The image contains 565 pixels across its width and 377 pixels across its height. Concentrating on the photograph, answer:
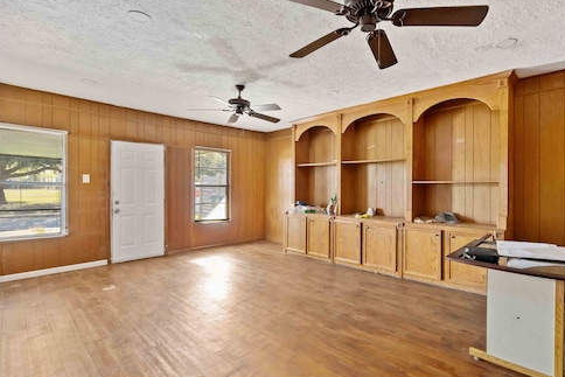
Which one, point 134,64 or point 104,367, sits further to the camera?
point 134,64

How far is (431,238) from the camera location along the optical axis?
382 centimetres

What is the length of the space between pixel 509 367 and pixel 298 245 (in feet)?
13.1

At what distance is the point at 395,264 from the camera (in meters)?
4.18

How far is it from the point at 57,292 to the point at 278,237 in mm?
4215

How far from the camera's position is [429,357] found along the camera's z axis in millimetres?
2140

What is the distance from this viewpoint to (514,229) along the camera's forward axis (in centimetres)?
353

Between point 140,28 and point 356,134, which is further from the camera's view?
point 356,134

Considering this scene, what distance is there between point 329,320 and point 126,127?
4.74 meters

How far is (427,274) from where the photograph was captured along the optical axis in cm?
383

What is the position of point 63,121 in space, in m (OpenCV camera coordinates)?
(-3.26, -0.99, 4.89)

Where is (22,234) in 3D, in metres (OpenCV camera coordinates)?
(-3.59, 0.64, 4.55)

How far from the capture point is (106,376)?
2129 mm

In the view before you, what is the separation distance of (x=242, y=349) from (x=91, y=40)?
3.05 meters

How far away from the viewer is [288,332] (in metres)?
2.63

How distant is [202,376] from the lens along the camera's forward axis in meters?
2.07

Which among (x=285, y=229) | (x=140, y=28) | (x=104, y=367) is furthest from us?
(x=285, y=229)

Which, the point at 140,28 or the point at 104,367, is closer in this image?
the point at 104,367

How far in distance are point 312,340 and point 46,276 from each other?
419cm

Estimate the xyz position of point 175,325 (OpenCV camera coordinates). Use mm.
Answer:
(-971, 1268, 2870)

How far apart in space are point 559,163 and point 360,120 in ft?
9.60

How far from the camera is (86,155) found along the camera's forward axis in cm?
510

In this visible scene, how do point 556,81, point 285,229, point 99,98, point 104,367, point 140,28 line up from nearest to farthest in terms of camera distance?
point 104,367, point 140,28, point 556,81, point 99,98, point 285,229
